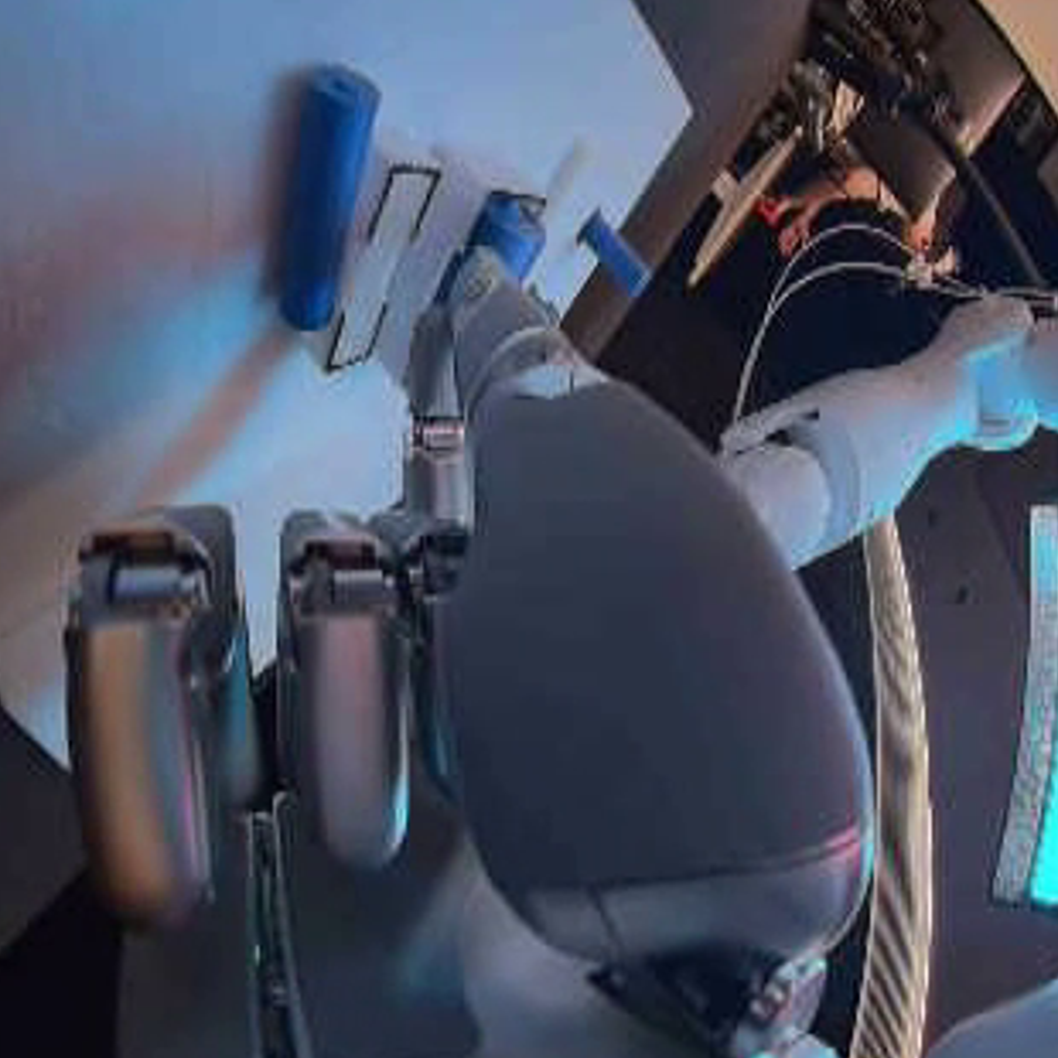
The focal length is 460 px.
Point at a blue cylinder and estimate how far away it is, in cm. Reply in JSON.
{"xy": [339, 107], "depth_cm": 7.4}
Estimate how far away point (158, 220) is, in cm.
7.0
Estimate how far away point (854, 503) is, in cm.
31.9
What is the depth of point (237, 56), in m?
0.062
